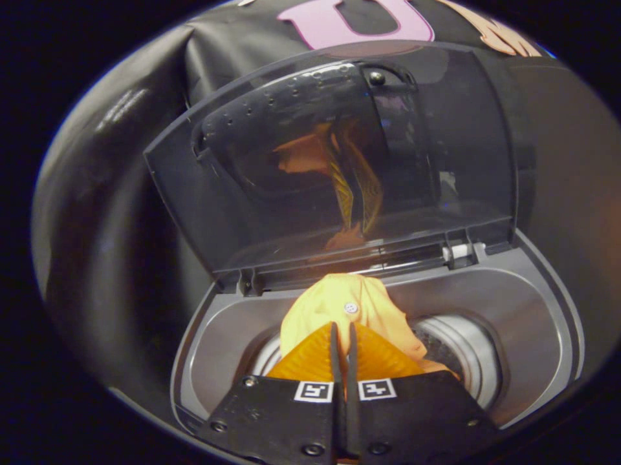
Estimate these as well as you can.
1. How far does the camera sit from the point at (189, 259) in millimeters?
around 383 millimeters
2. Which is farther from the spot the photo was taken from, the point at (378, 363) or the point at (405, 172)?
the point at (405, 172)
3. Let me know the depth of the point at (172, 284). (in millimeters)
around 345 millimeters
